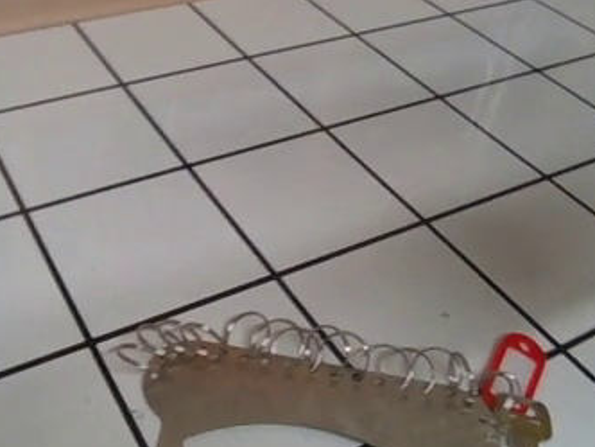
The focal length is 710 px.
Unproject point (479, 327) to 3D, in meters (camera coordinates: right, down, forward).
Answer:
(0.088, 0.051, 0.356)

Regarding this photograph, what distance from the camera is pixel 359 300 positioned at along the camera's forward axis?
0.359 m

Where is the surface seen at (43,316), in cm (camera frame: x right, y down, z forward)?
(-11.9, 4.4, 32.2)

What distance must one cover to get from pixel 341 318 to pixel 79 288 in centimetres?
12.9

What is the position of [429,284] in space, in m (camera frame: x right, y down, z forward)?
(0.067, 0.031, 0.374)

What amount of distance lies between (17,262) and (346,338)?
168 mm

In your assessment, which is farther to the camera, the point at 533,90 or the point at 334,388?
the point at 533,90

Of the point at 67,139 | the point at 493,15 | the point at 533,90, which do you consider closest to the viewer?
the point at 67,139

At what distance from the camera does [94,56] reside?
1.649 feet

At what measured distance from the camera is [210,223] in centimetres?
38.6

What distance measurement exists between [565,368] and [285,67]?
289mm

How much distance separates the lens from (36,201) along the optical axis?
1.246 ft

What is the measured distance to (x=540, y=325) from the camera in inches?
14.29

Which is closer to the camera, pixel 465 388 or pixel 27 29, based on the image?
pixel 465 388

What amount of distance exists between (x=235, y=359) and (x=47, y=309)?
0.093 meters

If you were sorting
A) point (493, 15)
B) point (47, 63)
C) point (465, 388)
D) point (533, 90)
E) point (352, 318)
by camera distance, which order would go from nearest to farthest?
point (465, 388)
point (352, 318)
point (47, 63)
point (533, 90)
point (493, 15)

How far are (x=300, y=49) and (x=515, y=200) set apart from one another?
0.205 m

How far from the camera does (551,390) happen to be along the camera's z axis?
0.334 m

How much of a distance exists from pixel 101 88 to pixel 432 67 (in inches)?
9.79

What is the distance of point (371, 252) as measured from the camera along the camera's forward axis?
38.7 centimetres

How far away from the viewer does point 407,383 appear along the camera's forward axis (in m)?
0.324

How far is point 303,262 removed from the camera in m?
0.373
